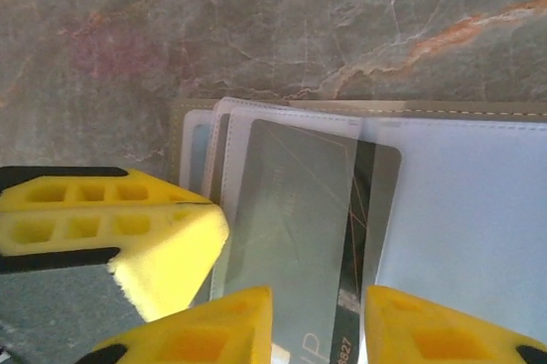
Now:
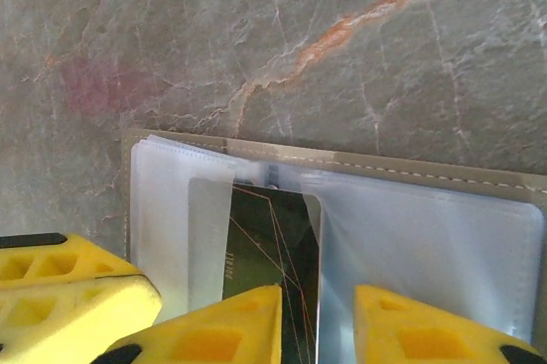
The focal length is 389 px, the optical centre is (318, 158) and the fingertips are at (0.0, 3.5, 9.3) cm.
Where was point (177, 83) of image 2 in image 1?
[258, 58]
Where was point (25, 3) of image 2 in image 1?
out of view
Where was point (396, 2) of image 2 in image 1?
[535, 9]
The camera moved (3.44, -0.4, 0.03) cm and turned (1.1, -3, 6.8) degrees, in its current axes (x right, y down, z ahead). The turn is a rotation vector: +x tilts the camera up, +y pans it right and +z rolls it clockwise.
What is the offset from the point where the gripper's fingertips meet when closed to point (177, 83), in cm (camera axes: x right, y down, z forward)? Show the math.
In image 1: (258, 58)
Lens distortion: small
Corrected for the turn = (258, 58) rotated by (-1.1, 3, -6.8) degrees = (268, 73)
Shift in x = 268 - 177 = 91 px
Pixels from centre = 268 - 318 = -50 px
Depth = (focal length × move right - pixels from centre × move ahead) / shift = (389 × 3.44 - (-50) × 0.03) / 91 = (1338.16 - (-1.5)) / 91 = 1339.66 / 91 = 14.7 cm
Right of the camera = (x - centre x) × depth / focal length = (177 - 318) × 14.7 / 389 = -5.3 cm
Down from the camera = (y - centre y) × depth / focal length = (83 - 158) × 14.7 / 389 = -2.8 cm
From the fingertips = (right, down, depth) - fingertips = (-5.3, -2.8, 14.7) - (0.0, 3.5, 9.3) = (-5.3, -6.3, 5.4) cm
Between the fingers? no
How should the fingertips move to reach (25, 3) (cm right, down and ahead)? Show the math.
In image 1: out of view, so can't triangulate
Depth ≈ 24.0 cm
Right of the camera ≈ -18.3 cm
Down from the camera ≈ -9.7 cm
From the fingertips = (right, down, depth) - fingertips = (-18.3, -9.7, 24.0) - (0.0, 3.5, 9.3) = (-18.3, -13.2, 14.7) cm
Between the fingers? no
